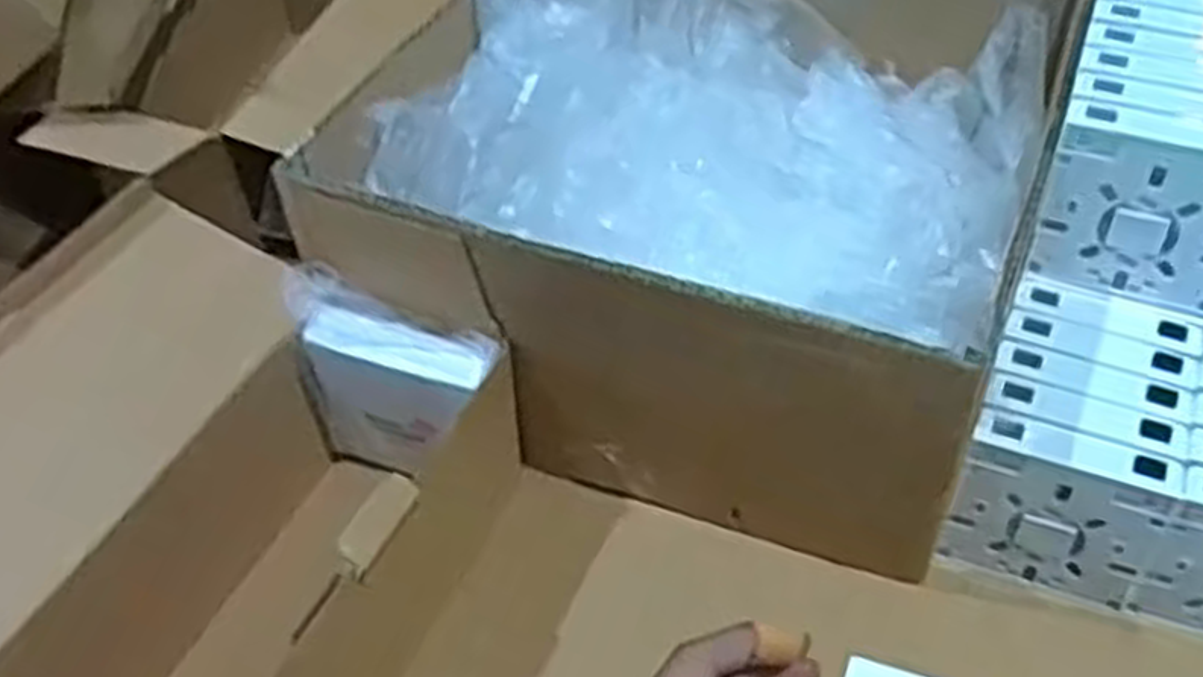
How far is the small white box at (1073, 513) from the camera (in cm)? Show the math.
Edges: (958, 484), (1202, 572)
Actual span ~ 11.7 cm
Span in pixels = sqrt((1202 - 958)**2 + (572 - 484)**2) = 259 px
Focal length ~ 1170 px
Distance = focal length * actual span / span in pixels = 1170 * 11.7 / 259 = 52.9 cm
